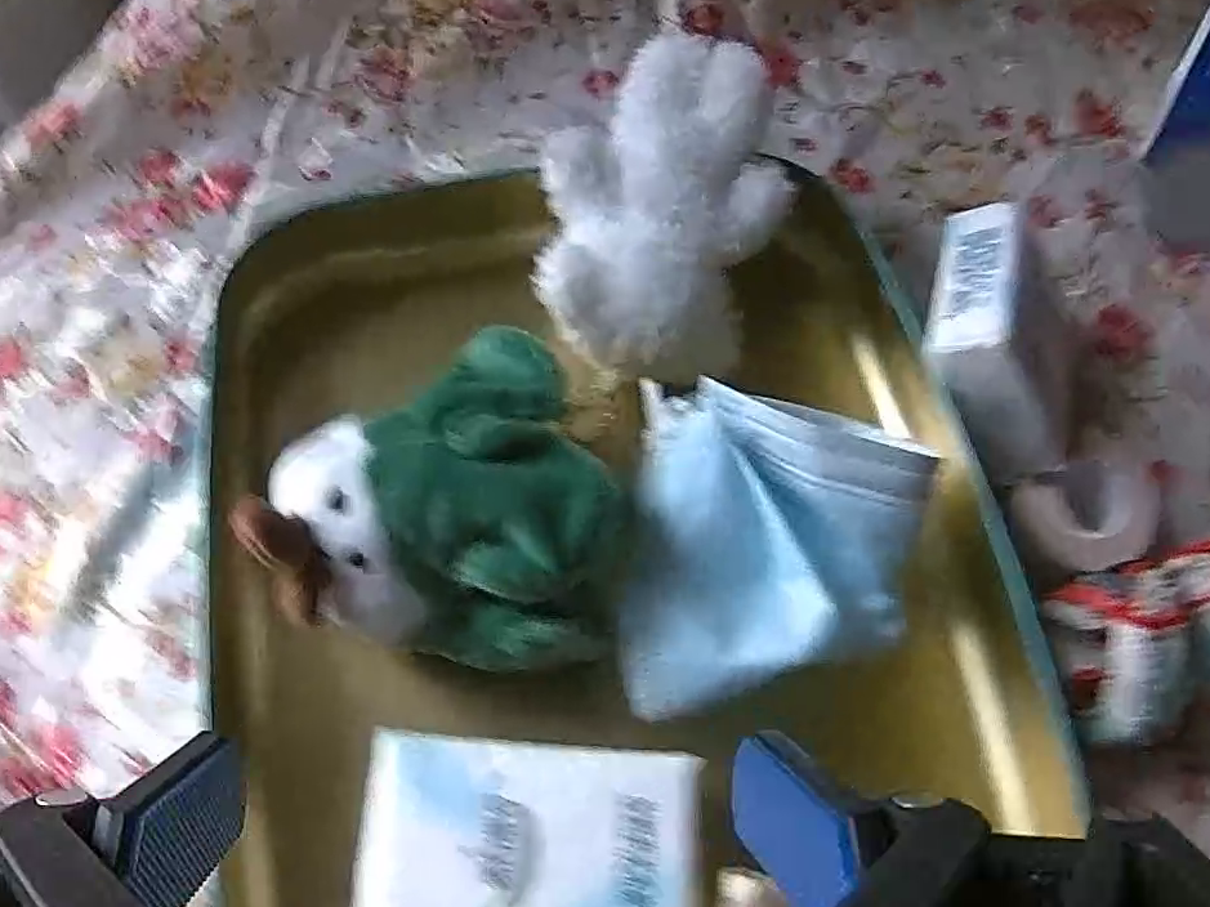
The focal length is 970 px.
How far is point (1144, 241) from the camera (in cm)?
29.8
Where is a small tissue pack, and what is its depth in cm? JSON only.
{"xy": [534, 856], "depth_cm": 20.0}
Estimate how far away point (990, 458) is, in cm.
25.5
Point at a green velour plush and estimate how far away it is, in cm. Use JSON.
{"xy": [504, 518], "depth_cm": 21.0}
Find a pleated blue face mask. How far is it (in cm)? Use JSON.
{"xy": [777, 518], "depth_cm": 22.4}
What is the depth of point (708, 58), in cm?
27.1
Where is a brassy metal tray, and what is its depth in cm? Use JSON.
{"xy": [361, 298], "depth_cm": 31.1}
